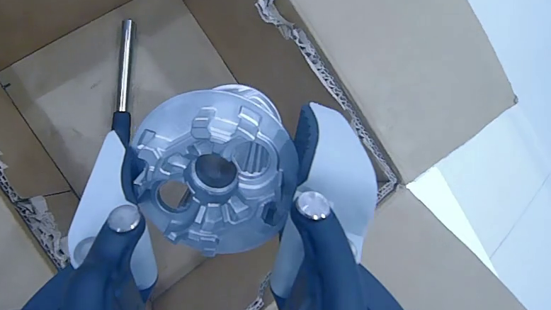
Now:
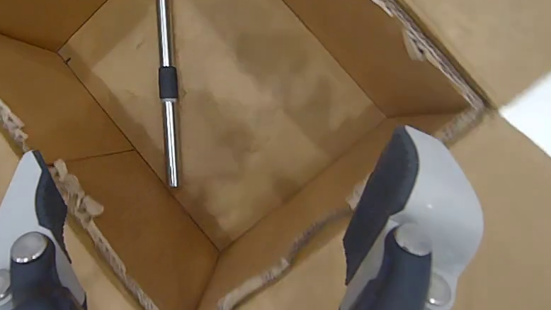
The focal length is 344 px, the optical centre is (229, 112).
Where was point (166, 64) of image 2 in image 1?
[122, 109]
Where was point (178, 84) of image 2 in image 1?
[130, 130]
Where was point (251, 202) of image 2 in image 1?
[181, 254]
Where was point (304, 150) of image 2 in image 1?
hidden
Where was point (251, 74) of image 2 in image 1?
hidden
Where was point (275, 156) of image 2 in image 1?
hidden
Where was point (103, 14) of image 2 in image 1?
[56, 48]
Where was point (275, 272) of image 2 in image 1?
out of view
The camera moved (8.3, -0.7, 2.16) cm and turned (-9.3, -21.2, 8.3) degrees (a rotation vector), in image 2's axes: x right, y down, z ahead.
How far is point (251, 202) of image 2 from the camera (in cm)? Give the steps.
Match in image 1: (181, 254)
Lens distortion: small
Corrected for the turn = (181, 254) rotated by (9.3, 21.2, -8.3) degrees = (326, 191)
Disparity in x = 326 - 251 = 75 px
Pixels from centre = 326 - 229 = 97 px
Depth = (focal length * move right - pixels from centre * move ahead) / disparity = (344 * 8.3 - 97 * 2.16) / 75 = (2855.2 - 209.52) / 75 = 2645.68 / 75 = 35.3 cm
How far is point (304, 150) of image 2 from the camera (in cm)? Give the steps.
Match in image 1: hidden, so can't triangulate
Depth: about 34.8 cm
